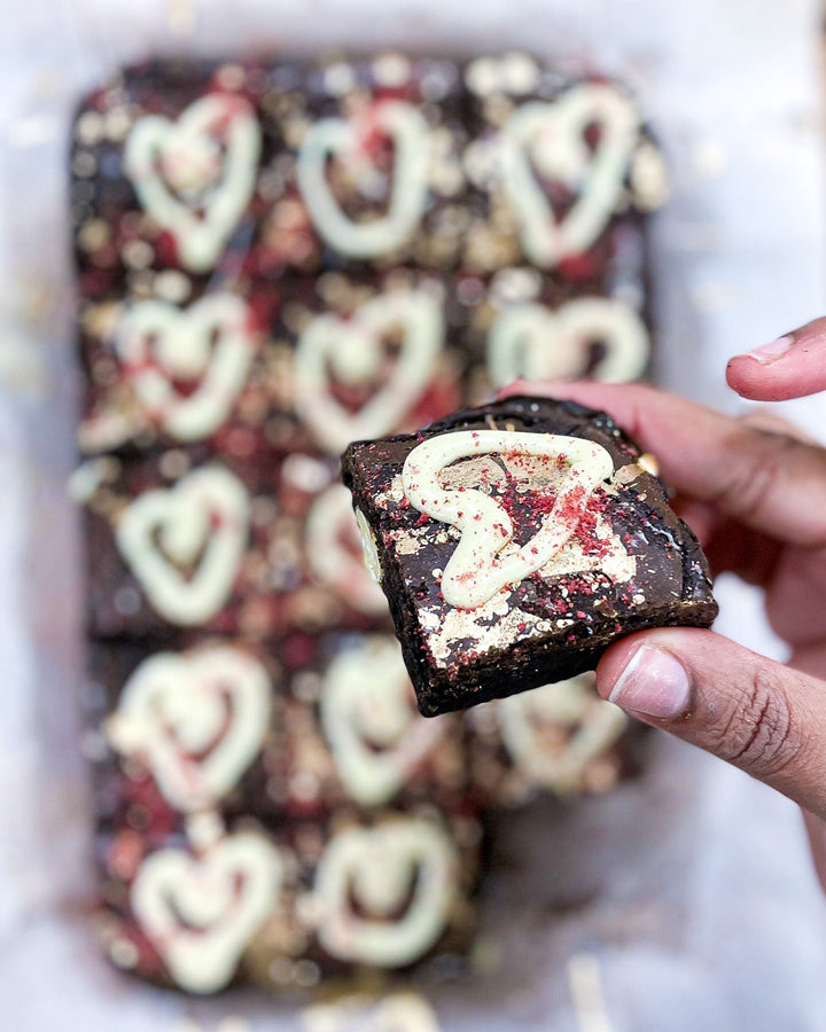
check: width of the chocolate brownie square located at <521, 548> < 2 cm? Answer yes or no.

No

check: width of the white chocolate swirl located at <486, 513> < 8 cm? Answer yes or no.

Yes

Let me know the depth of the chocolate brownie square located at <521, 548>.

The depth is 23.9 cm.

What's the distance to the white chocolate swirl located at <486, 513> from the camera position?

24.2 cm.

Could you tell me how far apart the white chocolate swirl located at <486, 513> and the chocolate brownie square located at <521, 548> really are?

0.9 cm

